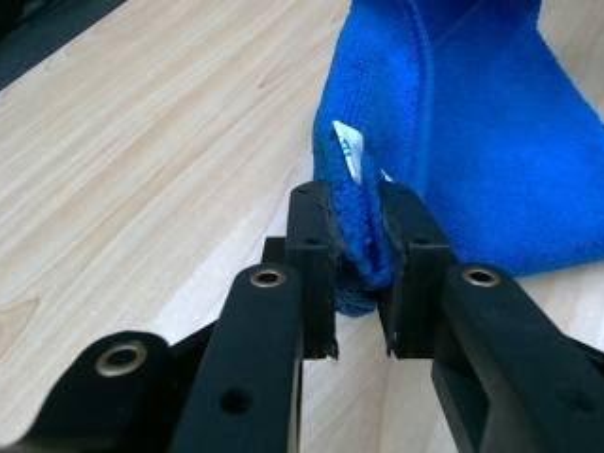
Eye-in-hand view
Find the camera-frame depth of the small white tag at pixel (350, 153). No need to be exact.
Roughly 110 millimetres
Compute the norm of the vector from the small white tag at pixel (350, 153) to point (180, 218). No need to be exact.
Roughly 136 millimetres
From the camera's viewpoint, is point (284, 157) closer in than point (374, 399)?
Nope
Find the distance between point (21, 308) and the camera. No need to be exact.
Roughly 210 millimetres
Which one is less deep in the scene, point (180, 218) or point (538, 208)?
Point (538, 208)
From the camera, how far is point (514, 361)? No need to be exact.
Roughly 55 millimetres
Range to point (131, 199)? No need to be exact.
Roughly 235 millimetres
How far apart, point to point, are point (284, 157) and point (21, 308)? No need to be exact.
Roughly 154 millimetres
